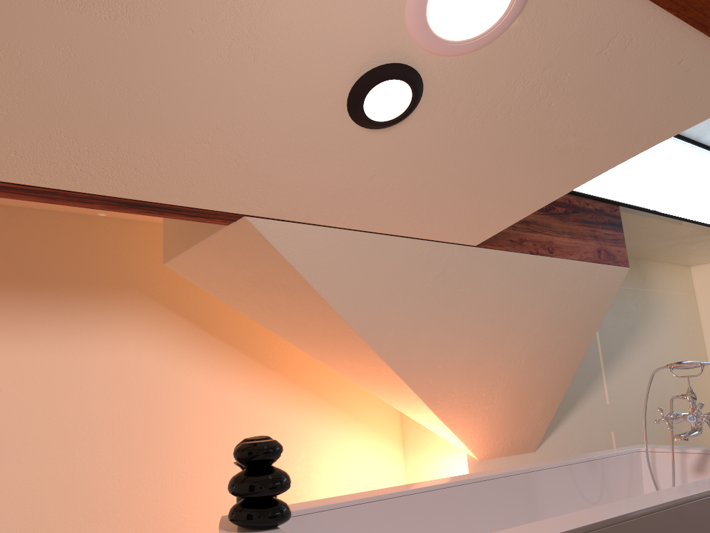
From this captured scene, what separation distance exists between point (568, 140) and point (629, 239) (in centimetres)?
226

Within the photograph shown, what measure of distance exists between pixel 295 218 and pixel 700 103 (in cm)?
163

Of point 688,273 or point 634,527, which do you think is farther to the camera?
point 688,273

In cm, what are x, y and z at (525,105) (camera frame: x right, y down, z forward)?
(58, -63, 207)

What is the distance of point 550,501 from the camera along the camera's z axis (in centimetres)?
232

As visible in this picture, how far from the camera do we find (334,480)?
3.57 m

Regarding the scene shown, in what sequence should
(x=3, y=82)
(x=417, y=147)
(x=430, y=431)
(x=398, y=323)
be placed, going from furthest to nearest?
(x=430, y=431) → (x=398, y=323) → (x=417, y=147) → (x=3, y=82)

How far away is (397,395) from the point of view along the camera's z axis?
3018 mm

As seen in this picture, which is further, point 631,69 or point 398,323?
point 398,323

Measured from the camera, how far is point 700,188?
4.17 meters

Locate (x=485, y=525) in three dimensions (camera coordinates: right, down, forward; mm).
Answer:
(446, 801, 2106)

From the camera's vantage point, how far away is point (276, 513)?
147 cm

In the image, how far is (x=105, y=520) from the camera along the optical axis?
2.83 meters

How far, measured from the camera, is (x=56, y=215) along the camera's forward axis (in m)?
2.95

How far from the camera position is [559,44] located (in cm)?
190

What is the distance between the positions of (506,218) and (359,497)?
132 cm

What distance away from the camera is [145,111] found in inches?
63.2

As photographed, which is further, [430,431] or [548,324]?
[430,431]

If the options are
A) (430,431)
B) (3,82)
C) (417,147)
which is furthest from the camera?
(430,431)

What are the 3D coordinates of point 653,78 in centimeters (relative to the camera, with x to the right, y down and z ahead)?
(105, -75, 217)

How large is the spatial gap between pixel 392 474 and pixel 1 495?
213cm

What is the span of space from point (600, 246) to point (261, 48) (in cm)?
228

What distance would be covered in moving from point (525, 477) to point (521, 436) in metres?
1.40
